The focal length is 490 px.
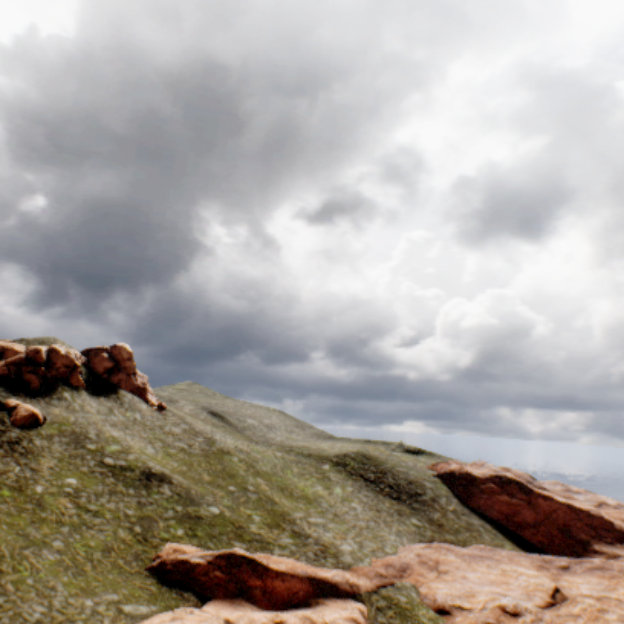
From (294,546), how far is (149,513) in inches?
571

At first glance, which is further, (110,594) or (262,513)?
(262,513)

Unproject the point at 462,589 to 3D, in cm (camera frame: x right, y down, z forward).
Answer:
(1325, 2526, 4905)

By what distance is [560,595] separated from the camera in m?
50.5

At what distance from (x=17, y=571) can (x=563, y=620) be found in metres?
40.9

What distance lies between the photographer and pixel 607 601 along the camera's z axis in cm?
5271

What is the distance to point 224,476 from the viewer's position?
199 ft

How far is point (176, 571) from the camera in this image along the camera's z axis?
39996 mm

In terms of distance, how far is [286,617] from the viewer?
118ft

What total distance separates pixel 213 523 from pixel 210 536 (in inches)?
77.8

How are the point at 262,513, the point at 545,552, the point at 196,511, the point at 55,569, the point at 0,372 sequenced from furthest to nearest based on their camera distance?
the point at 545,552, the point at 0,372, the point at 262,513, the point at 196,511, the point at 55,569

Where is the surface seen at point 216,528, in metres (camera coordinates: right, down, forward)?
(-9.65, 20.92, 48.53)

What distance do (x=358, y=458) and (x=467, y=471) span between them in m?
16.1

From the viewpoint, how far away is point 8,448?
48195 mm

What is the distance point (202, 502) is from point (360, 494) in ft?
78.9

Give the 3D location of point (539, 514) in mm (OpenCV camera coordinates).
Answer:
(30327, 27541, 73878)

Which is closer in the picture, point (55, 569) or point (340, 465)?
point (55, 569)

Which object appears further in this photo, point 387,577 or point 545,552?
point 545,552

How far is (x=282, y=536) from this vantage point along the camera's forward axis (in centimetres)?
5114

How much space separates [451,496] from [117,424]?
4855 cm

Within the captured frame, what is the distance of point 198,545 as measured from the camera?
45295 mm

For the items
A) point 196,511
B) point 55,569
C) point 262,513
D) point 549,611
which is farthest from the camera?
point 262,513

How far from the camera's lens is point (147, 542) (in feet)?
142
